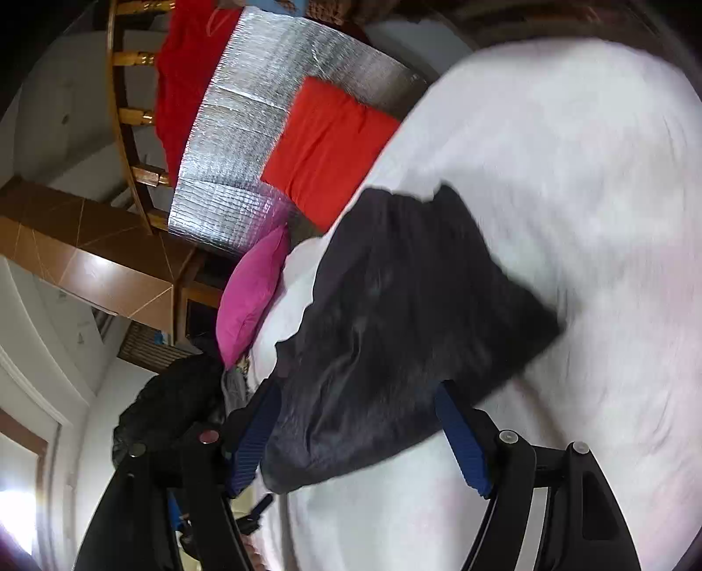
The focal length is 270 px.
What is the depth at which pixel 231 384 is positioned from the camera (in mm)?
814

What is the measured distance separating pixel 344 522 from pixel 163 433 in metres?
0.76

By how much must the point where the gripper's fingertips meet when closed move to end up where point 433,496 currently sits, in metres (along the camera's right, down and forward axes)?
(0.058, 0.105, 0.032)

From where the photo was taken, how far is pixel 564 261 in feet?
0.44

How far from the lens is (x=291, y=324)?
1.981ft

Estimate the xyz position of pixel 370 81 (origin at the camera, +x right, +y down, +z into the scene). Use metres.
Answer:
(0.046, -0.695, 0.606)

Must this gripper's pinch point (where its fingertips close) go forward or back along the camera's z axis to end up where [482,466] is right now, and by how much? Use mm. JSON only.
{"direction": "back", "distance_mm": 66}

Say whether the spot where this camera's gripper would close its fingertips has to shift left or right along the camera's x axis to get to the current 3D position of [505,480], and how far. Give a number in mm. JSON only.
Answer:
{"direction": "right", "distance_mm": 38}

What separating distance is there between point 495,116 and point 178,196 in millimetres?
1036

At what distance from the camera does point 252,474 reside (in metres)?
0.07

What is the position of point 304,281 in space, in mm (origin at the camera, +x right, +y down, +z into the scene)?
(-113, -61, 592)

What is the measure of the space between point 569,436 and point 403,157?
43.3cm

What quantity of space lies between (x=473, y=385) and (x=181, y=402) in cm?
91.7

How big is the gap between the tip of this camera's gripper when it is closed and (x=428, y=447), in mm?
108

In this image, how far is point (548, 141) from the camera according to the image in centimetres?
15.1

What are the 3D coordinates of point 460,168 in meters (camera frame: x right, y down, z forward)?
(0.117, -0.157, 0.256)

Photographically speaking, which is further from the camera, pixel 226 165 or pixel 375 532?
pixel 226 165

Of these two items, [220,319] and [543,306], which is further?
[220,319]

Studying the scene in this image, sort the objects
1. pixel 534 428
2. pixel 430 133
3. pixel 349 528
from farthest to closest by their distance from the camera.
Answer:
pixel 430 133 > pixel 349 528 > pixel 534 428

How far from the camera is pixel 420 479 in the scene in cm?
17.9

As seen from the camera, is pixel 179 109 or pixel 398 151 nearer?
pixel 398 151

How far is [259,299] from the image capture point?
61.9 centimetres

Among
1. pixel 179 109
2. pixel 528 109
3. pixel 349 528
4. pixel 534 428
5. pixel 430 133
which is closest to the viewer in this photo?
pixel 534 428

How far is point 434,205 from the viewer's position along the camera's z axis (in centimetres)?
25.0

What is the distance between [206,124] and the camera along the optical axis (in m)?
0.62

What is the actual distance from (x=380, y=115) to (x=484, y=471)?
68.0cm

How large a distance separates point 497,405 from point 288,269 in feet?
1.94
